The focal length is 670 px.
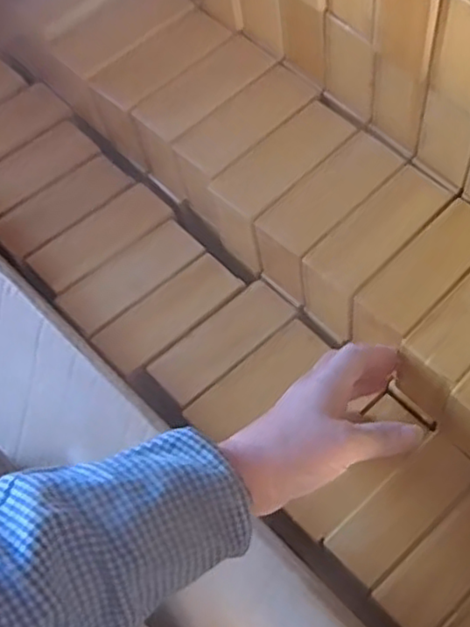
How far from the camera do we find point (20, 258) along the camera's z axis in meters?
0.63

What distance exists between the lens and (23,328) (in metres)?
0.58

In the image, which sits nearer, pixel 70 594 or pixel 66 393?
pixel 70 594

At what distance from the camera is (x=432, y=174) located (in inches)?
20.96

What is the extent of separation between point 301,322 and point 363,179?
5.00 inches

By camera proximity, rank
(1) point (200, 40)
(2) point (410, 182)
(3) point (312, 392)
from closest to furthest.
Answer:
1. (3) point (312, 392)
2. (2) point (410, 182)
3. (1) point (200, 40)

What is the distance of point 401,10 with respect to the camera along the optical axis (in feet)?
1.47

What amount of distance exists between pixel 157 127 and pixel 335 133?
0.15m

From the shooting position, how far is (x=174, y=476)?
36.2 centimetres

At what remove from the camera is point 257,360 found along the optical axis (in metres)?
0.56

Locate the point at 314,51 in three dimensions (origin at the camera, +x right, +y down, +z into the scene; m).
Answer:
(0.069, -0.209, 0.564)

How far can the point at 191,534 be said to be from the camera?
1.171 ft

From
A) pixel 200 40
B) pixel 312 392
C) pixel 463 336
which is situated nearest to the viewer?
pixel 312 392

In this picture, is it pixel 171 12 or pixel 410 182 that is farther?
pixel 171 12

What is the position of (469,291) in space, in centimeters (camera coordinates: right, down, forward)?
(17.4, -1.6, 48.0)

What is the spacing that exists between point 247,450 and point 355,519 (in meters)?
0.14

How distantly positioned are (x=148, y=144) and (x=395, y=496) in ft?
1.20

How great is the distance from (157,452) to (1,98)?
467 mm

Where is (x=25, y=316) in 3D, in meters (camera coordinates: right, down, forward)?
(-0.160, 0.006, 0.576)

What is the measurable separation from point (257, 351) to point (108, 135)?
0.855ft

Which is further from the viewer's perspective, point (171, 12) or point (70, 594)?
point (171, 12)

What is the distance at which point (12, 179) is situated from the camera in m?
0.67

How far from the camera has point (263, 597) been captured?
1.558 feet
